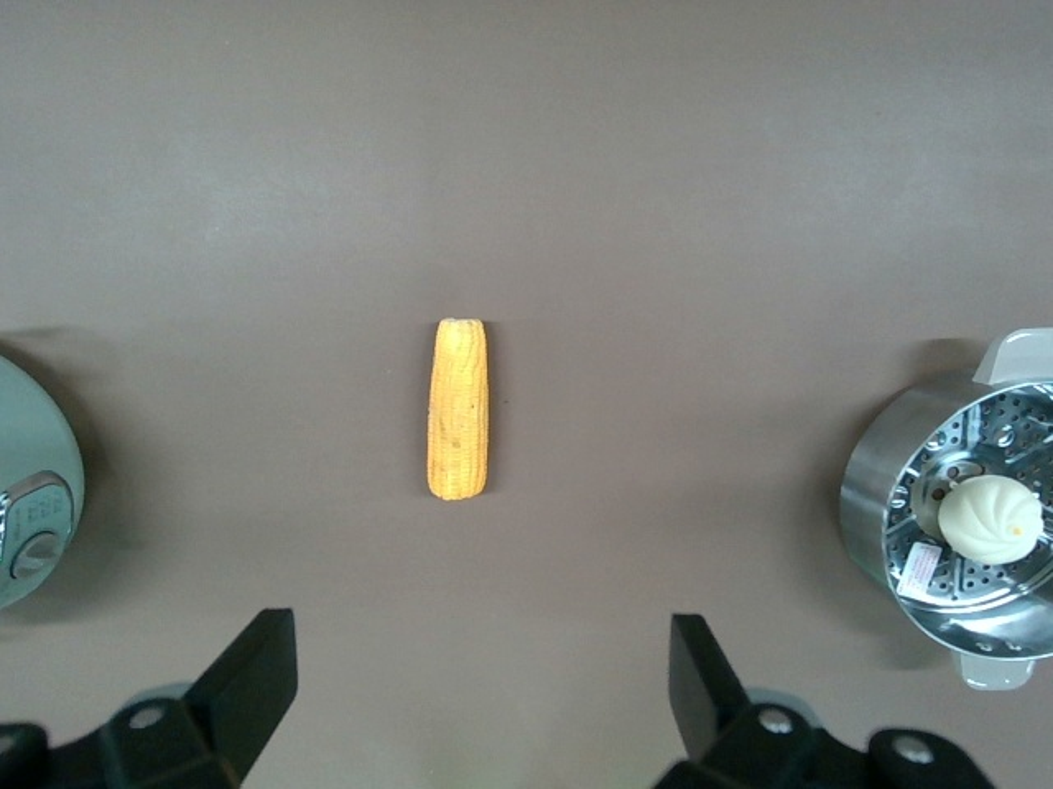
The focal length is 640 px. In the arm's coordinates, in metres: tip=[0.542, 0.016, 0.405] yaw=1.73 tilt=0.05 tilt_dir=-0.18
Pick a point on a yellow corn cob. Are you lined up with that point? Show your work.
Yellow corn cob: at (458, 406)
Where the gripper would land: (521, 391)
Offset right in the picture ≈ -0.051 m
Offset up in the picture ≈ -0.006 m
Picture right, in the arm's axes = (cos(yaw), sin(yaw)) = (cos(1.73), sin(1.73)) = (-0.159, 0.987)
Picture up, in the arm's axes = (-sin(yaw), cos(yaw)) = (-0.987, -0.159)
Move = offset right * picture right + offset up * picture up = -0.051 * (-0.159, 0.987) + (-0.006) * (-0.987, -0.159) = (0.014, -0.049) m
Goal = tip + move = (0.542, 0.016) + (0.014, -0.049) = (0.556, -0.033) m
Distance to move = sqrt(0.014^2 + (-0.049)^2) = 0.051 m
Lined up (within 0.02 m)? 0.051 >= 0.02, so no
